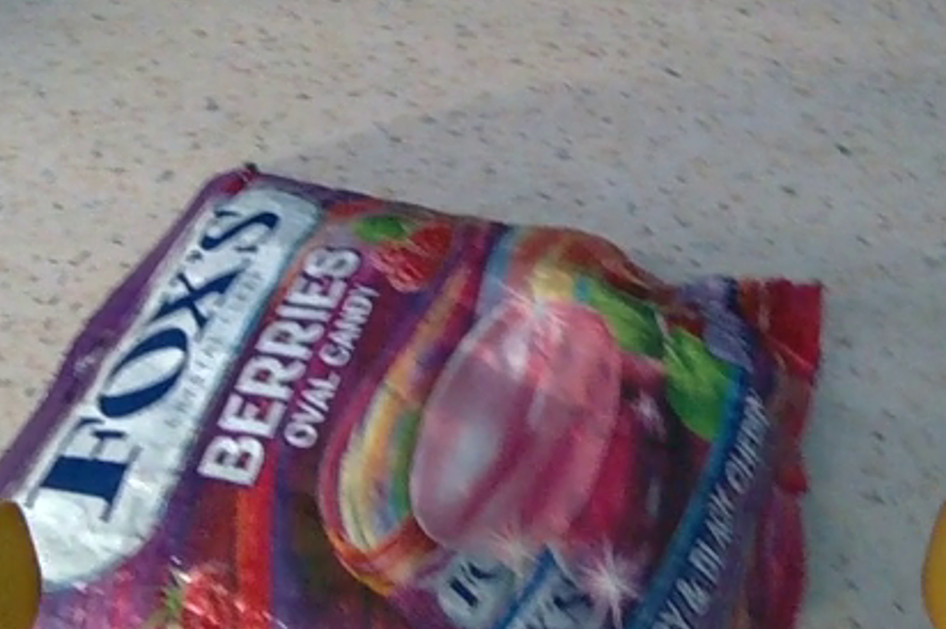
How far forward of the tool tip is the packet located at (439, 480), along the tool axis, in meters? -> ~0.045 meters
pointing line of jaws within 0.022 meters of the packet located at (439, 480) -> no
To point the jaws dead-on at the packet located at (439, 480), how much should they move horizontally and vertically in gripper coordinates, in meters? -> left: 0.006 meters; down: 0.033 meters
